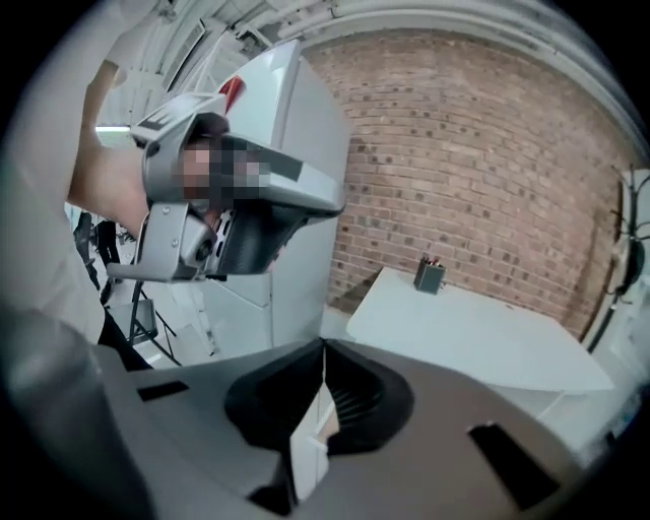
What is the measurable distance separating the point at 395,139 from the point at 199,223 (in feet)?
3.21

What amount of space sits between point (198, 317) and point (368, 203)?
3.909 feet

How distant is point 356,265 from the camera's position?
926mm

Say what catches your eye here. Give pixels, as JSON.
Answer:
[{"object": "desk", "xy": [477, 341]}]

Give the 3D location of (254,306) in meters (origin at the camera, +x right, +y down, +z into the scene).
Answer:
(-0.228, 0.143, 0.464)

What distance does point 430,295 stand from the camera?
570 millimetres

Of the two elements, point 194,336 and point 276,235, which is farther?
point 194,336

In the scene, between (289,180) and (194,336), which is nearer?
(289,180)

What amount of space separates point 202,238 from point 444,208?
0.92 meters

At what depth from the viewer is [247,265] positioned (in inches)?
5.15

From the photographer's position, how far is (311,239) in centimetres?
63.7

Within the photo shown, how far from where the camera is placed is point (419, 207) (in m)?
0.70

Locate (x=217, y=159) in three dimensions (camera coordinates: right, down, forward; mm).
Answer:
(-62, -59, 69)

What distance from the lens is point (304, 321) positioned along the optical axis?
0.79 meters

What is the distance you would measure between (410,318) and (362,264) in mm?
523

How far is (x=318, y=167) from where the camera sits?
1.757 ft

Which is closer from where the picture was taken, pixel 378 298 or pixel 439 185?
pixel 378 298

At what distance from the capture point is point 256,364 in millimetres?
65
